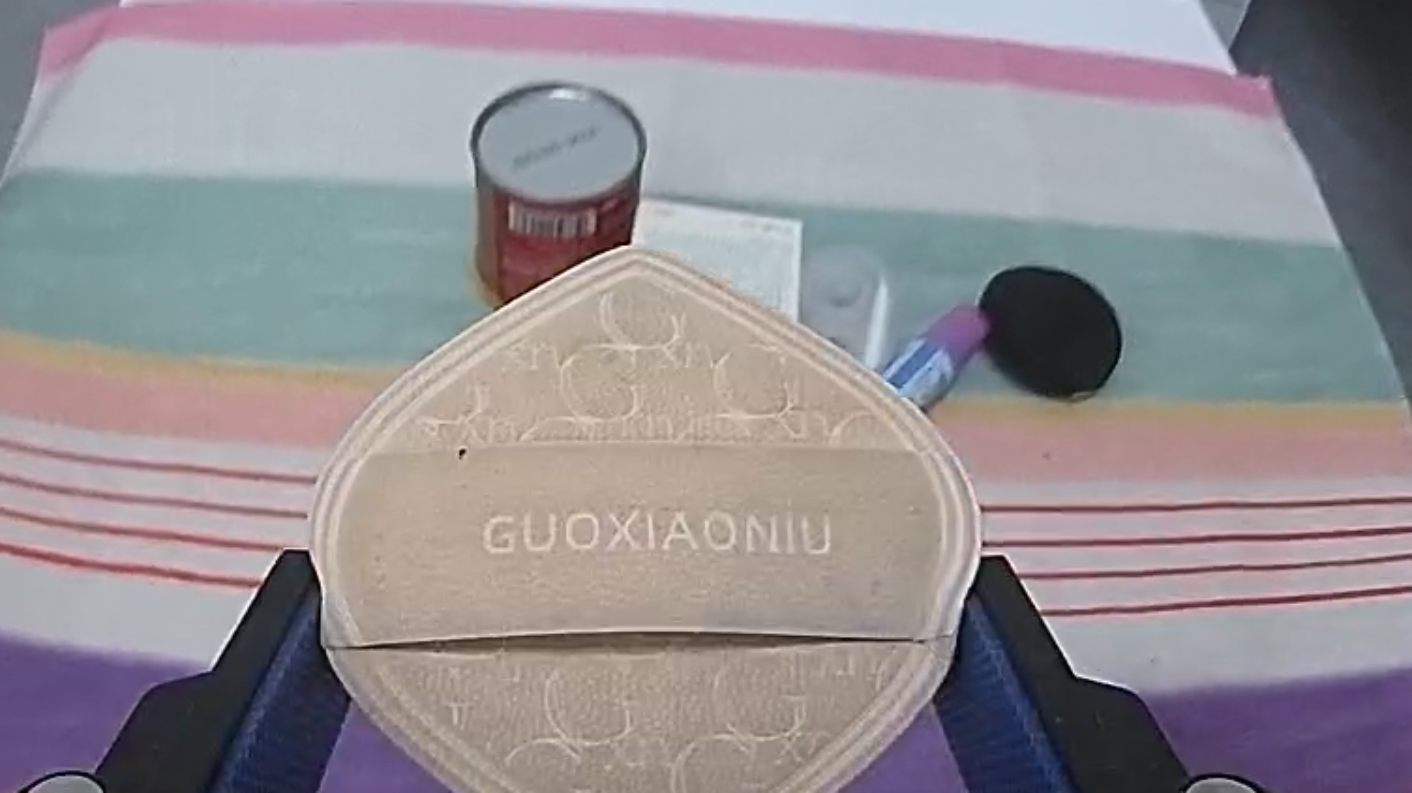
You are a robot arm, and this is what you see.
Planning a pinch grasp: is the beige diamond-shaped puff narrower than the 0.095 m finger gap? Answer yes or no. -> Yes
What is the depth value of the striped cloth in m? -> Looks like 0.411 m.
